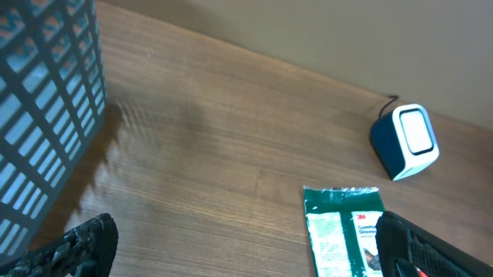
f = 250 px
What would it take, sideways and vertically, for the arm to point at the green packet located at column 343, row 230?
149mm to the right, then 222mm down.

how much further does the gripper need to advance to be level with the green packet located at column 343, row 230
About 211mm.

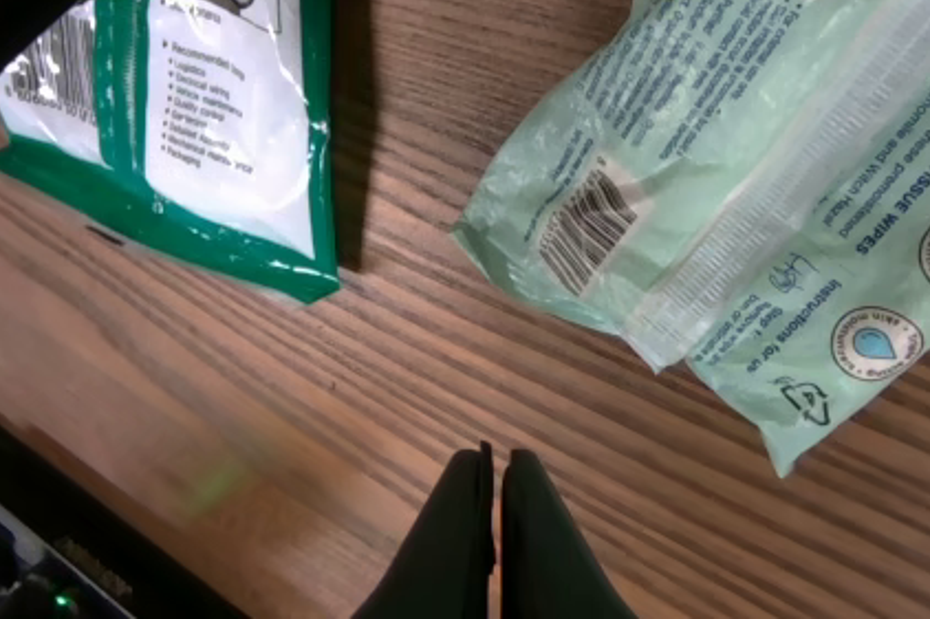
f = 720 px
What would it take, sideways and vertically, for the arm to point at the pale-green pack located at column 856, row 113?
51mm to the right, then 43mm up.

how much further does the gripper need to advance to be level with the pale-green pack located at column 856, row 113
About 27mm.

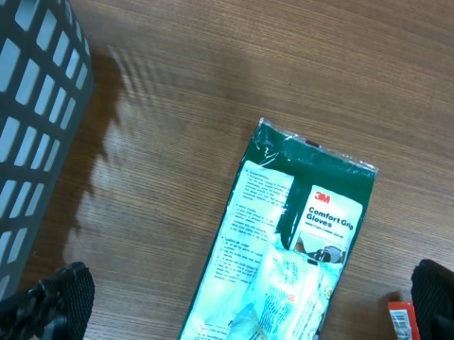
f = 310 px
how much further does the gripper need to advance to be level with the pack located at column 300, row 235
About 169mm.

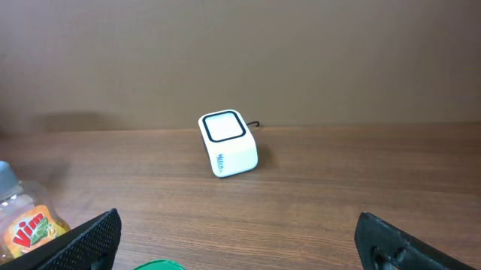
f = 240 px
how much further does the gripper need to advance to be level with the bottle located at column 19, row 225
About 110mm.

